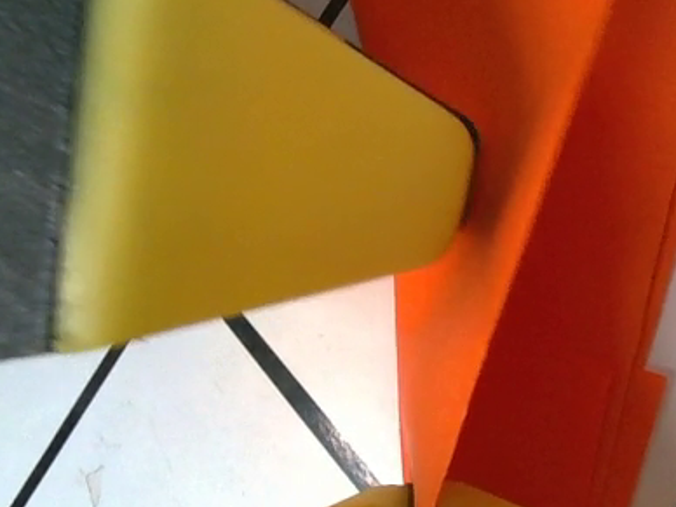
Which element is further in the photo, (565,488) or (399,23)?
(399,23)

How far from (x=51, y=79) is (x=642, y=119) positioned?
0.072 m

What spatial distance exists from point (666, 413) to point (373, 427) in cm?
4.5

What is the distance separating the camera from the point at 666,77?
0.088 meters

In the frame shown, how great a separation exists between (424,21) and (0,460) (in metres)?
0.142

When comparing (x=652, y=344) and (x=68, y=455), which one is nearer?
(x=652, y=344)

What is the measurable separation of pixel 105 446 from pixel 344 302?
6.7 centimetres

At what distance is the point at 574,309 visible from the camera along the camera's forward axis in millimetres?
91

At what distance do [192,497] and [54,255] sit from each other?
0.287 ft

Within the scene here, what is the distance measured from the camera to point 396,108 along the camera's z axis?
0.212 ft

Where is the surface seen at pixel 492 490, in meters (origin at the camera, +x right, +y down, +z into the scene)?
(0.021, 0.032, 0.092)

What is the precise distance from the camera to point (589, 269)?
90mm

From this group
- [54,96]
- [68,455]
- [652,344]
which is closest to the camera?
[54,96]

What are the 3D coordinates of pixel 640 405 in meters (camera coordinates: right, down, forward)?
(0.039, 0.019, 0.084)

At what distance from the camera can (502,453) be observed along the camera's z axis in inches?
3.62

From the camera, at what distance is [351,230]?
2.58 inches

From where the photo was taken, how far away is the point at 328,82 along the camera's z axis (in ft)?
0.200

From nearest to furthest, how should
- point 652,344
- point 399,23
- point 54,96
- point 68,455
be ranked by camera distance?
1. point 54,96
2. point 652,344
3. point 399,23
4. point 68,455

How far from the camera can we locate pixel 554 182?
0.310ft

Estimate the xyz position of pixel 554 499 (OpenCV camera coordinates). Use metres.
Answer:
(0.028, 0.032, 0.087)

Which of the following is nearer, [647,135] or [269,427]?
[647,135]

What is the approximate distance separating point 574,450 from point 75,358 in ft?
0.377

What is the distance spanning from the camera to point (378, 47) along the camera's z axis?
11.7cm
